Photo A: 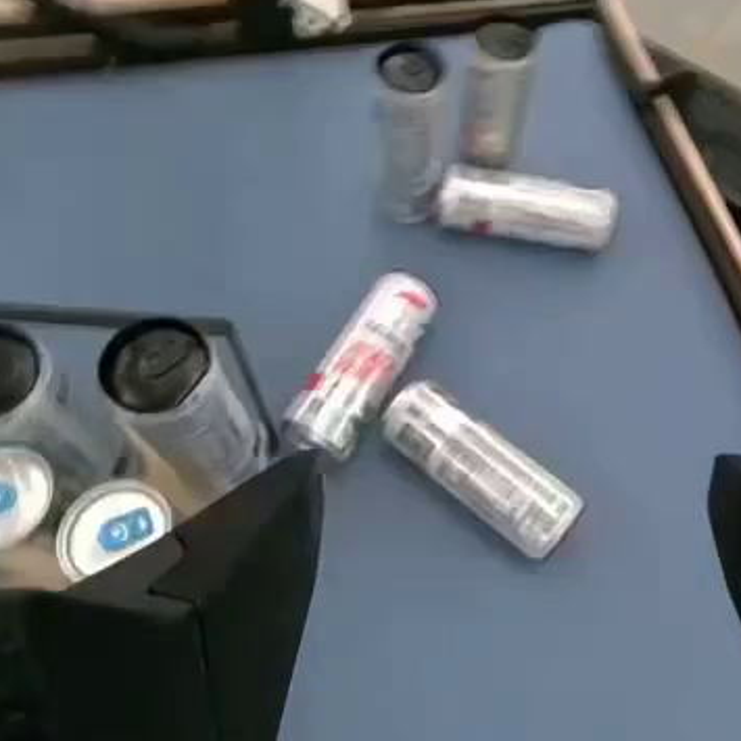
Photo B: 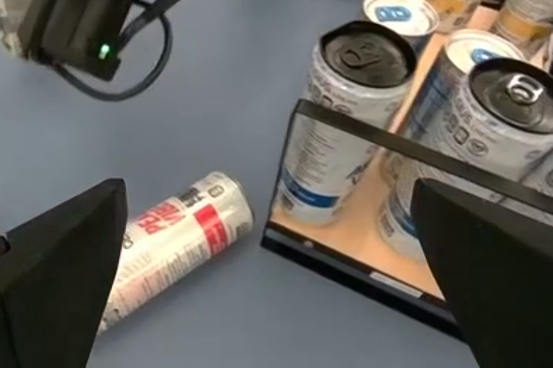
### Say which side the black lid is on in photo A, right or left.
Left.

